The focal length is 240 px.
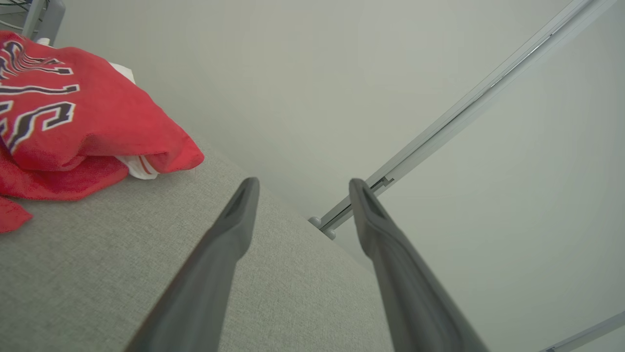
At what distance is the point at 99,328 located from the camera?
156 mm

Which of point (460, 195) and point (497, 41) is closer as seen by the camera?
point (497, 41)

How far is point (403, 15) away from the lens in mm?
563

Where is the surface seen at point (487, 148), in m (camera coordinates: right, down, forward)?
(0.497, -0.064, 0.663)

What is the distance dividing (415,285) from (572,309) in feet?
4.48

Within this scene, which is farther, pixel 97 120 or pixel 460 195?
pixel 460 195

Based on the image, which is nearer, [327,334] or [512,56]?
[327,334]

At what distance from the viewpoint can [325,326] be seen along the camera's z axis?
11.64 inches

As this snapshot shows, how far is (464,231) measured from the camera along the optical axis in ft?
2.52

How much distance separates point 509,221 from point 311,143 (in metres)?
0.67

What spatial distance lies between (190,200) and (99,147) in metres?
0.12

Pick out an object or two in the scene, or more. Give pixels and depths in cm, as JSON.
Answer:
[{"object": "garment", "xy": [73, 112], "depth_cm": 17.8}]

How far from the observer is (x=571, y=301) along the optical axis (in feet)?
2.77

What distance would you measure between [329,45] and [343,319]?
23.16 inches

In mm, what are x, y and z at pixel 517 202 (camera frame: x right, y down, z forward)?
(633, 98, 716)

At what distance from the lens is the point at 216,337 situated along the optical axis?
61 millimetres

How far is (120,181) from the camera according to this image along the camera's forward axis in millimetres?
243

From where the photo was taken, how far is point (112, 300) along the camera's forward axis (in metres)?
0.17
